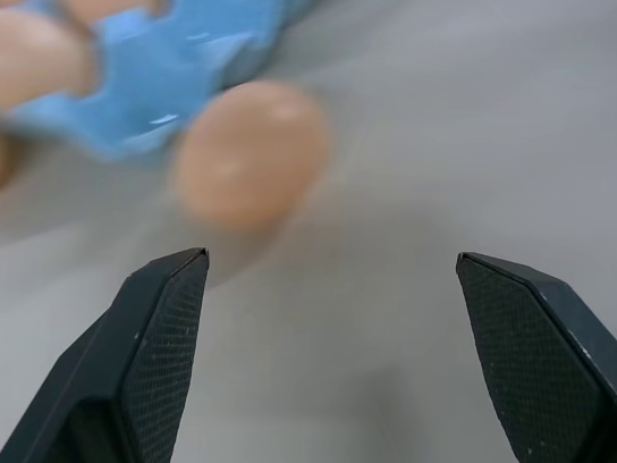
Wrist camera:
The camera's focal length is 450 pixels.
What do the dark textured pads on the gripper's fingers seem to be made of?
They seem to be made of rubber or a rubbery plastic.
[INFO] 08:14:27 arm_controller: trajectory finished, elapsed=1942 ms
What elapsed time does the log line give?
The log line gives an elapsed time of 1942 ms.
please estimate depth for the egg carton located at <134, 77>
6.4 inches
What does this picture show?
A dark two-fingered gripper is open over a pale grey surface, with a brown egg next to a blue tray holding more eggs.
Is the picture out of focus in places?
Yes, it is.
What's the distance between the point at <576, 415> and the egg carton located at <134, 77>?
6.5 inches
